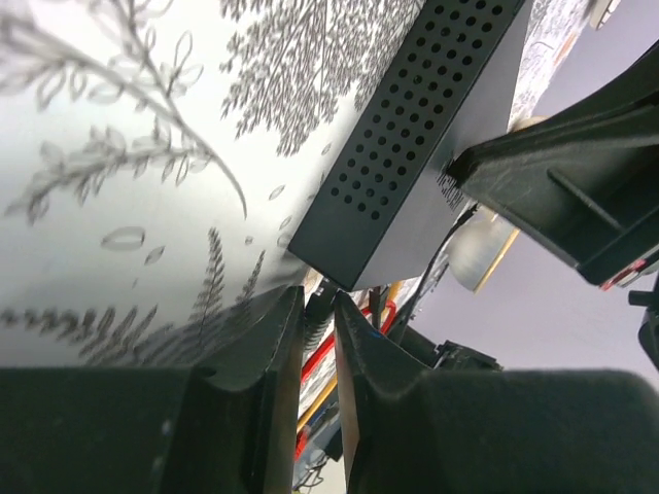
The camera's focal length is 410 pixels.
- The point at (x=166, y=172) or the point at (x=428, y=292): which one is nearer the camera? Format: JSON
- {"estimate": "point at (x=166, y=172)"}
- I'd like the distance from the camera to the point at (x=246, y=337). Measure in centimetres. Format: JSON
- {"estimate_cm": 9.6}
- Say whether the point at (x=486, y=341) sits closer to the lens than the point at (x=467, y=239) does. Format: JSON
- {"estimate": false}
